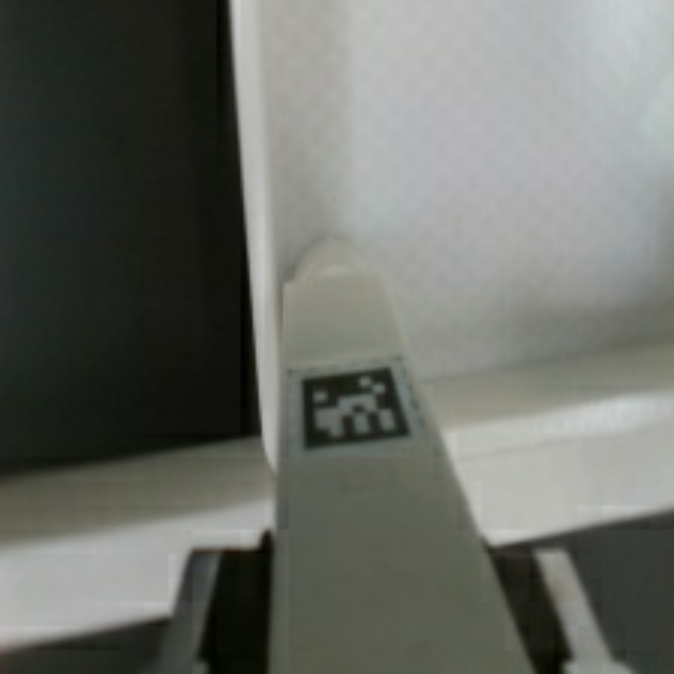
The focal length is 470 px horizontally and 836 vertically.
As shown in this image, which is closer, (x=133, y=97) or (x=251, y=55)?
(x=251, y=55)

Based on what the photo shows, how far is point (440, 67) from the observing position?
16.1cm

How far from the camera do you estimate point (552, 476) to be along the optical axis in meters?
0.167

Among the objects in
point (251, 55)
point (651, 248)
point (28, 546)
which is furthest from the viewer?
point (651, 248)

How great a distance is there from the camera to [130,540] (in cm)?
15.7

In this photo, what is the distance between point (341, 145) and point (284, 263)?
0.101 feet

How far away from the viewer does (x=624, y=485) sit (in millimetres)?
170

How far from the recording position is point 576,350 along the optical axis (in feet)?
0.599

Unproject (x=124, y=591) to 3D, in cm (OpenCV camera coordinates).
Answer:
(-7.2, 4.9, 15.9)

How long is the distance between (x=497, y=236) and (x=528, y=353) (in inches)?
1.16

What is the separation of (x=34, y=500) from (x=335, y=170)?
4.96 inches

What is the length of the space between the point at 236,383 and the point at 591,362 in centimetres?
13.4

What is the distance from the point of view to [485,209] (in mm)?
171

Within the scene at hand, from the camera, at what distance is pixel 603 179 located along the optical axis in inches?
6.78

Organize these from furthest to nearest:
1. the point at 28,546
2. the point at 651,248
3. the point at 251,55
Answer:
the point at 651,248
the point at 28,546
the point at 251,55

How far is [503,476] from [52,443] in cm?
16.6

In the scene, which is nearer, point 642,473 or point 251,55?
point 251,55

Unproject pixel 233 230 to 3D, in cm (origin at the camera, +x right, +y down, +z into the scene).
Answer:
(-3.9, -2.1, 17.0)

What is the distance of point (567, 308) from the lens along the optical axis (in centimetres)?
18.0

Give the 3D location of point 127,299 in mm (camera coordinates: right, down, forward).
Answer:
(-77, -7, 172)

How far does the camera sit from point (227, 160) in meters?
0.166

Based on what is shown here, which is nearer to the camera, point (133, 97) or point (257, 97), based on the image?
point (257, 97)

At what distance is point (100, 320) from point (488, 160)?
14.3 cm
